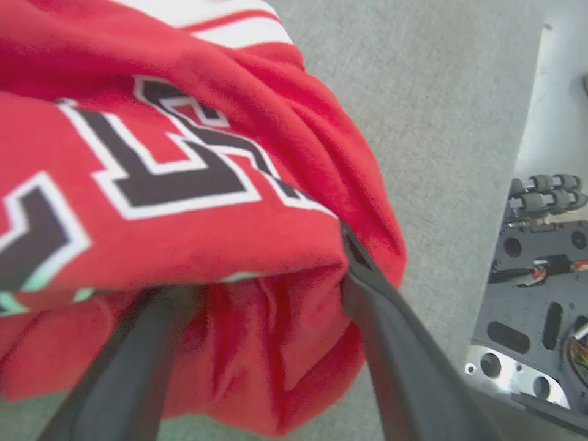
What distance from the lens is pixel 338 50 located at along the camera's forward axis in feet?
0.48

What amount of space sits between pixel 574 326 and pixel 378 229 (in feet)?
1.18

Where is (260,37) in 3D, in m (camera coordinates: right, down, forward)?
(-0.014, -0.076, 0.118)

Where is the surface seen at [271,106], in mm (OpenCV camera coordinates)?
(-8, -42, 108)

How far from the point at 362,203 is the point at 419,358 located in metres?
0.07

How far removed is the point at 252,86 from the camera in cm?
10.5

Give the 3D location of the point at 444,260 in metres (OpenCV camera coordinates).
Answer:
(0.072, 0.019, 0.154)

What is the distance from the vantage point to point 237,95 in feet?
0.34

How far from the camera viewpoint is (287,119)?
0.363 feet

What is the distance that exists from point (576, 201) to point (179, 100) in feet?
1.43

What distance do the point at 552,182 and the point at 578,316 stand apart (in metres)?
0.15

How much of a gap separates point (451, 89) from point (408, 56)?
0.099ft

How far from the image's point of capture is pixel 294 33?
0.14m

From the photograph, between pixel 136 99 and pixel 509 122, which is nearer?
pixel 136 99

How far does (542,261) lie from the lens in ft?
1.20

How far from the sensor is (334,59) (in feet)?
0.47

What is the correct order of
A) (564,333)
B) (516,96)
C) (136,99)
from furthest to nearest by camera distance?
(564,333), (516,96), (136,99)

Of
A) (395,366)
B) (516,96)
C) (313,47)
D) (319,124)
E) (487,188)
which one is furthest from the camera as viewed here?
(516,96)

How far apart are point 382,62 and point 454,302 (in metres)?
0.12

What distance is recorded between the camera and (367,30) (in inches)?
6.03

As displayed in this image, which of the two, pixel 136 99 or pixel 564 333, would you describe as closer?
pixel 136 99

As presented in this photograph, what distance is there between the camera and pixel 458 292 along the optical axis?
158mm

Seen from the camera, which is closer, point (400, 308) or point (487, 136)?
point (400, 308)
